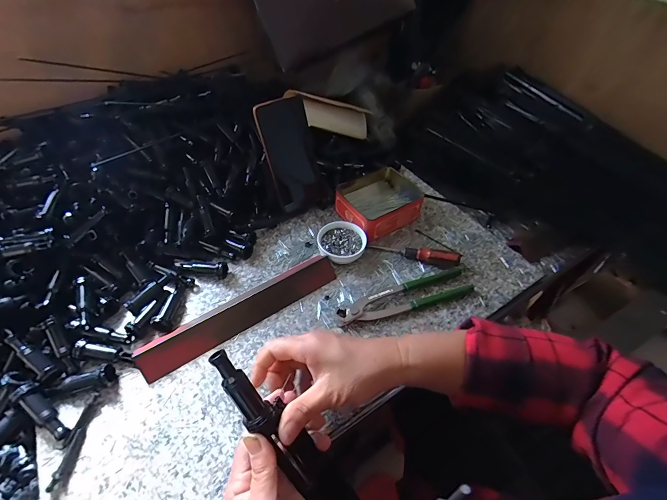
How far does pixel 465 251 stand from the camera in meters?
0.513

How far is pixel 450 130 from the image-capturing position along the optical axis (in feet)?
2.255

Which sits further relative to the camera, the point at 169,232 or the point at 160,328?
the point at 169,232

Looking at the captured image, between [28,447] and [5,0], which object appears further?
[5,0]

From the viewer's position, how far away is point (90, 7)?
1.567ft

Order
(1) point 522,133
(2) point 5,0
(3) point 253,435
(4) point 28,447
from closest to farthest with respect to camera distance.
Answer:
1. (3) point 253,435
2. (4) point 28,447
3. (2) point 5,0
4. (1) point 522,133

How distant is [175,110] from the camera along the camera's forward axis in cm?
52.2

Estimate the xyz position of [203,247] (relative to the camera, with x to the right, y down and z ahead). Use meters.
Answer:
(-0.194, -0.004, 0.482)

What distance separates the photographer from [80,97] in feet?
1.726

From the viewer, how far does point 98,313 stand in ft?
1.296

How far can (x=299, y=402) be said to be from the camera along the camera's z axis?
26.5cm

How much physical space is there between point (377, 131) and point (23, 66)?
608 millimetres

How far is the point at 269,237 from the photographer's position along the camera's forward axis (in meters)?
0.516

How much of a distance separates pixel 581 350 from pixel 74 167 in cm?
65.5

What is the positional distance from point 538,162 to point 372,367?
0.523 metres

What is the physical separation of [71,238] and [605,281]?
147.4 cm

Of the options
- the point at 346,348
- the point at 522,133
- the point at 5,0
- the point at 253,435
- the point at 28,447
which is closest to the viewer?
the point at 253,435

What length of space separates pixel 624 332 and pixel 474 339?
4.686 ft

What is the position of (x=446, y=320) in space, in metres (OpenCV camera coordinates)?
(0.151, 0.094, 0.430)

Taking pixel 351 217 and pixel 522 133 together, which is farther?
pixel 522 133

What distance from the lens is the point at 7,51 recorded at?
18.65 inches

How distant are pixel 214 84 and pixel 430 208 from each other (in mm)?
435

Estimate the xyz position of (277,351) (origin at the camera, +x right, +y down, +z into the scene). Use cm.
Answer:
(-5.1, 9.2, 29.2)
